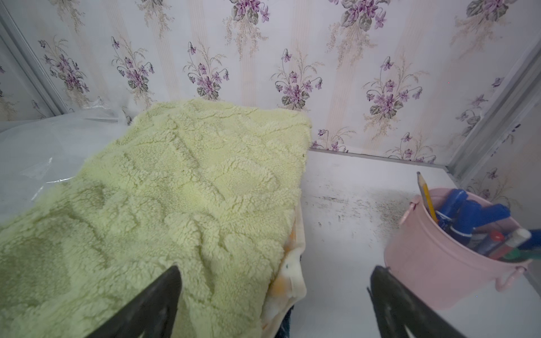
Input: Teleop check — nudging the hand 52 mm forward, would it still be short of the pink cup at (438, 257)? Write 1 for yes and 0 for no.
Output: 1
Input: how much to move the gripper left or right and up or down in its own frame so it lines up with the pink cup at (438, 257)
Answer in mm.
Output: 180 to the right and 84 down
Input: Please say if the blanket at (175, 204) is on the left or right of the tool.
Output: left
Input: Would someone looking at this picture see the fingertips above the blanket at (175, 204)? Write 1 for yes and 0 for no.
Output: 0
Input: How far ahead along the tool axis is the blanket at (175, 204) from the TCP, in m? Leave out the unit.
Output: 0.096
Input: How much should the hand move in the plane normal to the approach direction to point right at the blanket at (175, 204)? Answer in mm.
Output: 101 to the left and 32 down
